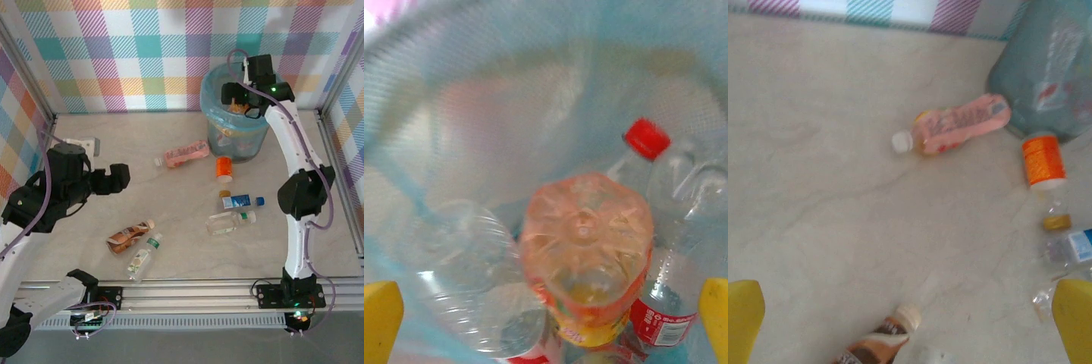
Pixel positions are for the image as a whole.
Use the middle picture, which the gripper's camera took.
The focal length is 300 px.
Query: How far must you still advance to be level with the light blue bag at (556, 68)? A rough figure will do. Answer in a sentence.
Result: Counting only the direction the gripper points, the light blue bag at (556, 68) is ahead of the jaw tips by 12 centimetres.
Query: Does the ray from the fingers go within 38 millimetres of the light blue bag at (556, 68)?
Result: no
